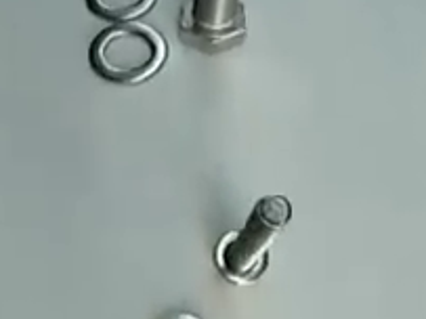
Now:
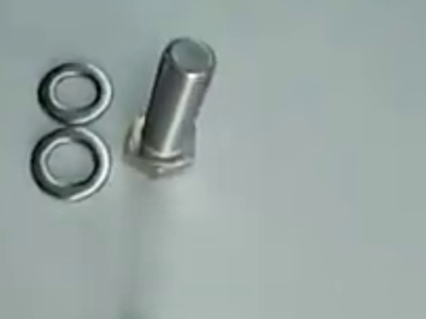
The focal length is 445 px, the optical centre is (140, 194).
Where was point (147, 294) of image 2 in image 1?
[223, 158]
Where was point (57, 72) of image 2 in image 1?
out of view
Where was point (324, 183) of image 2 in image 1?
[372, 47]
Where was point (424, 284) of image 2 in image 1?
out of view
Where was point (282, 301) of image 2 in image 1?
[355, 154]
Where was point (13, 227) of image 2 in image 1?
[80, 115]
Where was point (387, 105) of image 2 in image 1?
out of view
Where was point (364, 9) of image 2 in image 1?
out of view
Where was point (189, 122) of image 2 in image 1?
out of view
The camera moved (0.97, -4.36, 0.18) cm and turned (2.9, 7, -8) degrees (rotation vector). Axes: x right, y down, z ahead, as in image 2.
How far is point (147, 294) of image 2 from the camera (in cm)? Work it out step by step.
Same point in image 1: (223, 158)
Lens distortion: small
Without the rotation = (223, 158) rotated by (-2.9, -7, 8) degrees = (170, 189)
Disparity in y = 189 − 294 = -105 px
Pixels from centre = 189 − 194 = -5 px
Depth = (focal length × move down − pixels from centre × move ahead) ÷ disparity = (445 × (-4.36) − (-5) × 0.18) ÷ (-105) = (-1940.2 − (-0.9)) ÷ (-105) = -1939.3 ÷ (-105) = 18.5 cm
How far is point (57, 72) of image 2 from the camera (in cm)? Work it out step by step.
Same point in image 1: out of view, so can't triangulate
Depth by eye ≈ 21.6 cm
